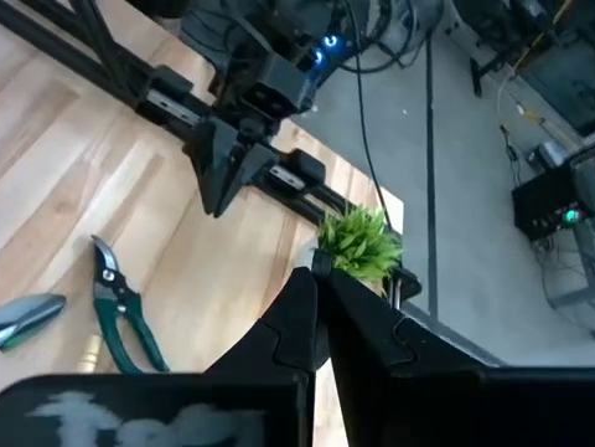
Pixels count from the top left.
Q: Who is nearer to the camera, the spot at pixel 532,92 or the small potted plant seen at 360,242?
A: the small potted plant seen at 360,242
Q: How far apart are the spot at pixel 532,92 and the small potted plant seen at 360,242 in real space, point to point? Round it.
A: 16 feet
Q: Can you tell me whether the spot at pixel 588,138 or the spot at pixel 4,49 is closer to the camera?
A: the spot at pixel 4,49
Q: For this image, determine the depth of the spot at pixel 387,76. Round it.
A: 10 feet
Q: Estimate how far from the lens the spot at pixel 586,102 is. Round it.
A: 14 feet
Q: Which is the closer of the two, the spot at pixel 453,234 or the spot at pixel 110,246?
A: the spot at pixel 110,246
